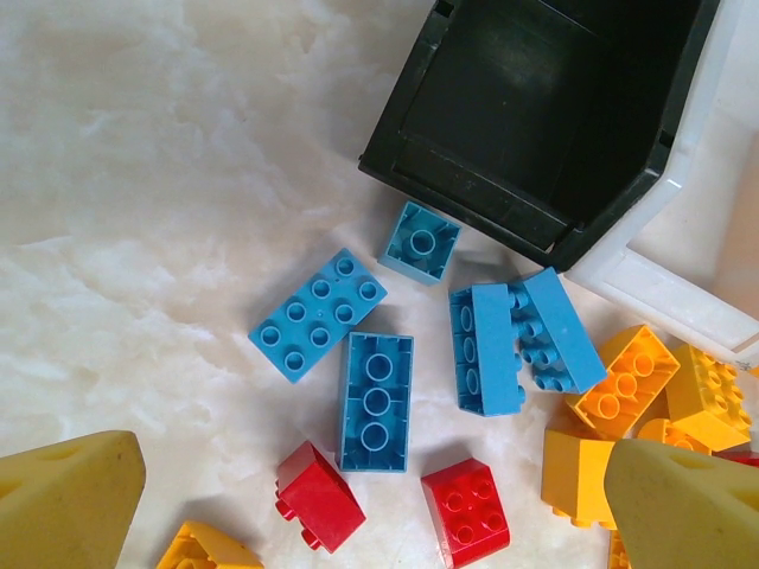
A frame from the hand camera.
left-right and up-down from the gripper's centerline to the black bin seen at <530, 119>:
right: 94 mm, then up: 41 mm
fingertip plane to the yellow brick seen at <705, 397>:
123 mm
the black bin depth along approach from the jaw tips:
230 mm
left or right from the gripper to the yellow brick seen at <705, 397>:
right
end effector approach distance the blue brick seen at <304, 328>:
121 mm
